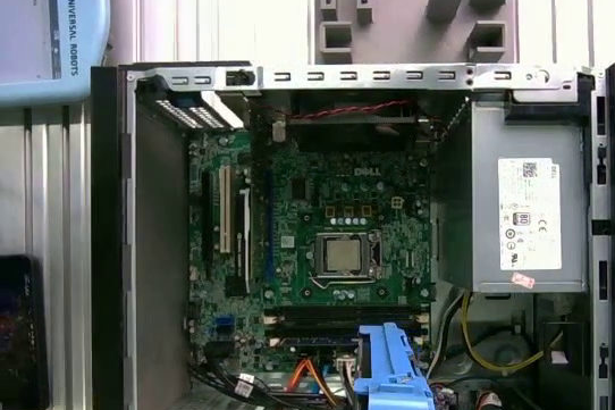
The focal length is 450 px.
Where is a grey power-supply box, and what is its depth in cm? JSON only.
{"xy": [491, 140], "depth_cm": 31.2}
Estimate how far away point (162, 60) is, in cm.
46.8
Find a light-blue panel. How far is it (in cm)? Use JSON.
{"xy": [53, 21], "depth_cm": 43.3}
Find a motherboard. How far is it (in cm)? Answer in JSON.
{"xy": [340, 202], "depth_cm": 45.3}
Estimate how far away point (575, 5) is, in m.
0.471
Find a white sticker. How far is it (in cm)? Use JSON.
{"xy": [528, 214], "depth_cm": 31.2}
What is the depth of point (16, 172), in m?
0.471
